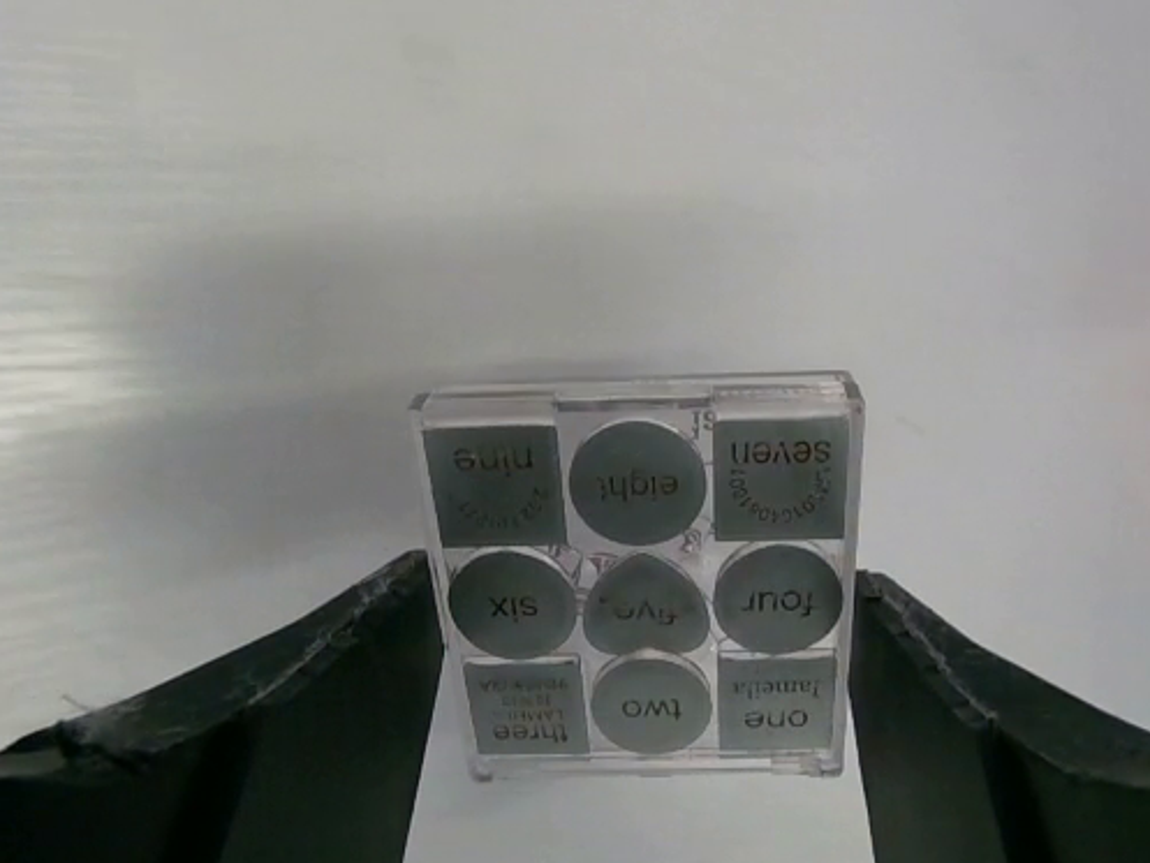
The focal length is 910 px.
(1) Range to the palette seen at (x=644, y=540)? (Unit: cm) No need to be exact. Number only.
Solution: 14
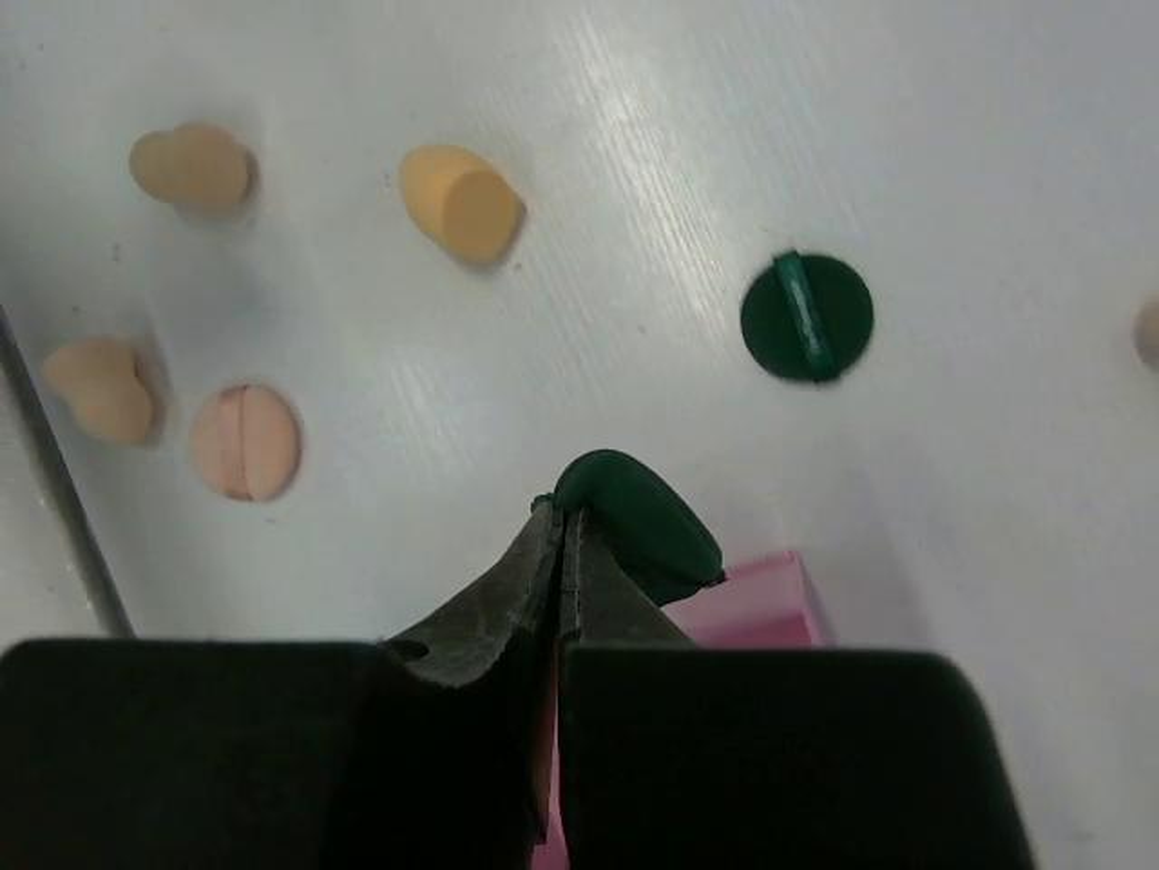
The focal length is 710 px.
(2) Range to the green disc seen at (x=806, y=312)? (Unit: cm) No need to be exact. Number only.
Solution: 28
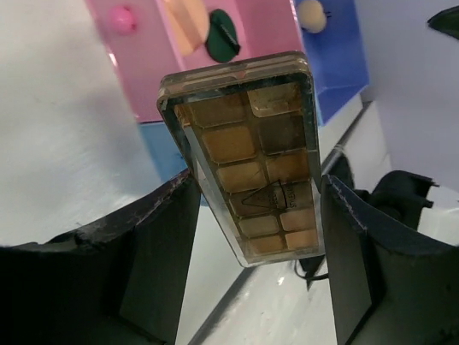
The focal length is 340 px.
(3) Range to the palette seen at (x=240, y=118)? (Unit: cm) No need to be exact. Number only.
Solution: 12
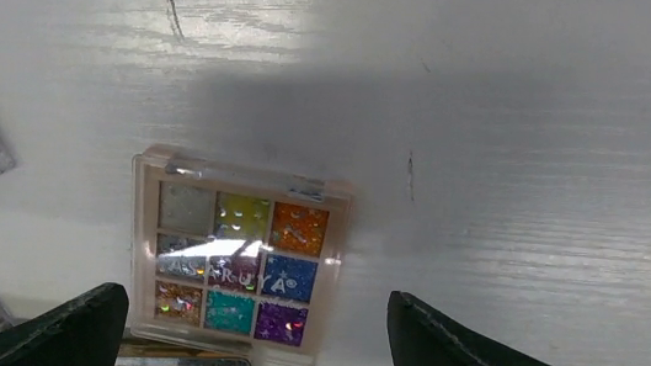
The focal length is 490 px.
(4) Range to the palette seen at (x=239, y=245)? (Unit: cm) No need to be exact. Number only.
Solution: 17
